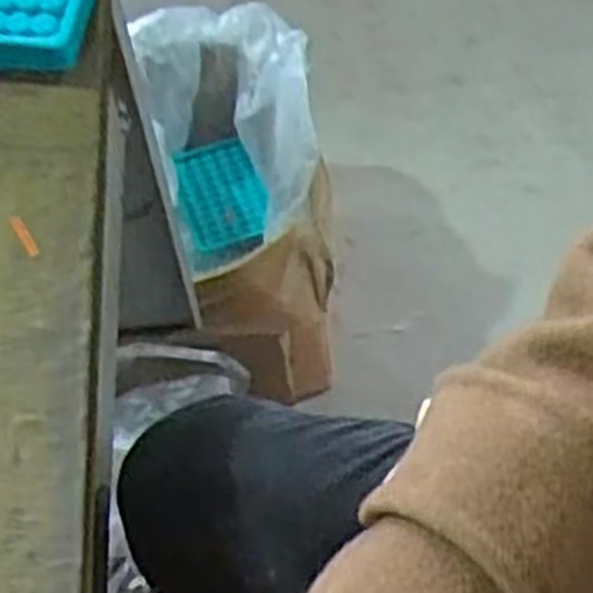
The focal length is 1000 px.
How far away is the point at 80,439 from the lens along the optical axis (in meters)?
0.380

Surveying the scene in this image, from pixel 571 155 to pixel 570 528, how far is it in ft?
3.826

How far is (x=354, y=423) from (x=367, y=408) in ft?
2.341

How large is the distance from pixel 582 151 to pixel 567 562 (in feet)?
3.879

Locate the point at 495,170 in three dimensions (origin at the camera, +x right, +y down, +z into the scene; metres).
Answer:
(0.261, -0.163, 1.327)

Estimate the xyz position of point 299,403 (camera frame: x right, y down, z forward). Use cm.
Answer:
(0.4, 12.4, 115.3)

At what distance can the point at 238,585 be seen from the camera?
431 millimetres

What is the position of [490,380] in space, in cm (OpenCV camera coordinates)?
(5.5, 2.4, 27.9)

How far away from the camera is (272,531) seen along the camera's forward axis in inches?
16.94

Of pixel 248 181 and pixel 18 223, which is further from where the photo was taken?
pixel 248 181

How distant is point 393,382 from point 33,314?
80.9 cm

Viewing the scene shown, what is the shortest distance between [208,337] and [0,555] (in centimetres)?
51.0

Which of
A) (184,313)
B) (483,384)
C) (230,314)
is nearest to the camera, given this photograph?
(483,384)

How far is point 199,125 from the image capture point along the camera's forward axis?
1.058 m

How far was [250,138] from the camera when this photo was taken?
3.332 feet

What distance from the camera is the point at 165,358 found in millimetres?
858

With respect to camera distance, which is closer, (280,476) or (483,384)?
(483,384)

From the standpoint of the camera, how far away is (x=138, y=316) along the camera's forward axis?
85.1 cm

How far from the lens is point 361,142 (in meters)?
1.353

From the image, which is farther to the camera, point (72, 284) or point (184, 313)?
point (184, 313)

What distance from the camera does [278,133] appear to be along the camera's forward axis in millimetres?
990

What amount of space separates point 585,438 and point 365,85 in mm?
1216

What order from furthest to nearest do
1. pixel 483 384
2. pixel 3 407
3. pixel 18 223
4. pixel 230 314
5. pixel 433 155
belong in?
pixel 433 155, pixel 230 314, pixel 18 223, pixel 3 407, pixel 483 384
